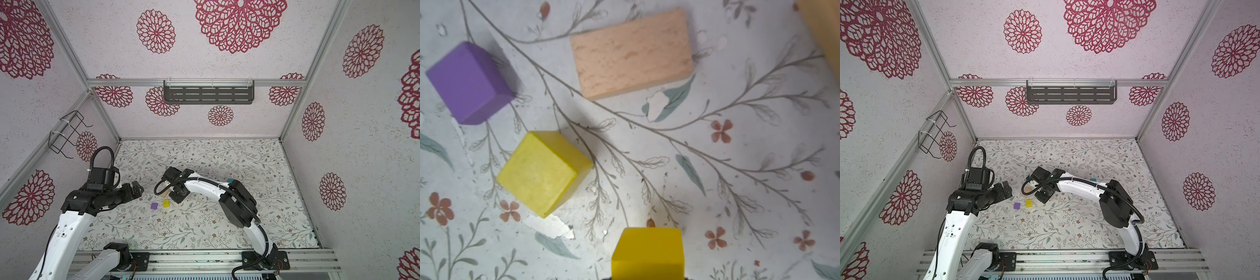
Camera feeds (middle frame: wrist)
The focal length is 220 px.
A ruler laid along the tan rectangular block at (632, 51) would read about 60 mm.
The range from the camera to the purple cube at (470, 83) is 115 mm.
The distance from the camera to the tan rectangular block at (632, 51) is 112 mm.
